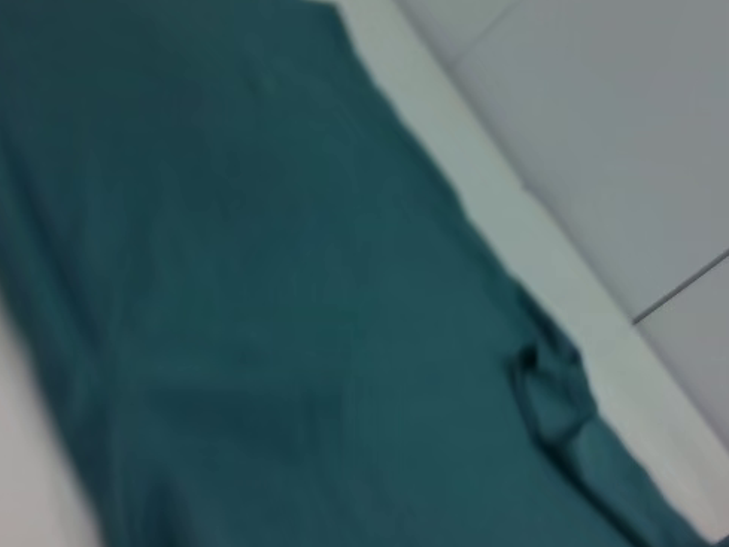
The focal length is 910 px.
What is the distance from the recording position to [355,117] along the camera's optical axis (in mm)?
704

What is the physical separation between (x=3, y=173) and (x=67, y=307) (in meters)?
0.060

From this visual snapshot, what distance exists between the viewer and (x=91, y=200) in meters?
0.361

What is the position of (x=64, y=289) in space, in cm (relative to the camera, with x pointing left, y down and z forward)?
(10.5, 0.6, 31.5)

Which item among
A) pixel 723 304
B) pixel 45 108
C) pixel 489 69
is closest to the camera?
pixel 45 108

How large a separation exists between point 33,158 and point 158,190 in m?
0.067

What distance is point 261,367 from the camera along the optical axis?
1.228ft

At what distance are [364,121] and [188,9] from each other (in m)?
0.176

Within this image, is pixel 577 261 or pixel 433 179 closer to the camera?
pixel 433 179

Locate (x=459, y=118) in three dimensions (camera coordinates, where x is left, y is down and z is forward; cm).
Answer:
(-10.7, -17.4, 102.6)

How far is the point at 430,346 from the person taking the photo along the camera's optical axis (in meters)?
0.519

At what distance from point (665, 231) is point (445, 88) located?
0.296 metres

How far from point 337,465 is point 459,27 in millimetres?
869

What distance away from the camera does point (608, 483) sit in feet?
1.892

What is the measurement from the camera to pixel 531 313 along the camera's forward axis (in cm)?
68.2

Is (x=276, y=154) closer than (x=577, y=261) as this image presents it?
Yes

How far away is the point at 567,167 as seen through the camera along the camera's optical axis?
1.044m

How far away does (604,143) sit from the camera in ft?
3.364

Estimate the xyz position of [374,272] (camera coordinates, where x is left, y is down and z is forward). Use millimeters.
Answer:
(-6, -1, 527)

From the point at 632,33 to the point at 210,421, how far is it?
840 millimetres

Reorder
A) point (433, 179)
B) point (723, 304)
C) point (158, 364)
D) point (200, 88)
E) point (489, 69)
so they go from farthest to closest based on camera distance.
point (489, 69) > point (723, 304) > point (433, 179) > point (200, 88) > point (158, 364)

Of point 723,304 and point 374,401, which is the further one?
point 723,304

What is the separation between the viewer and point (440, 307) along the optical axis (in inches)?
22.36
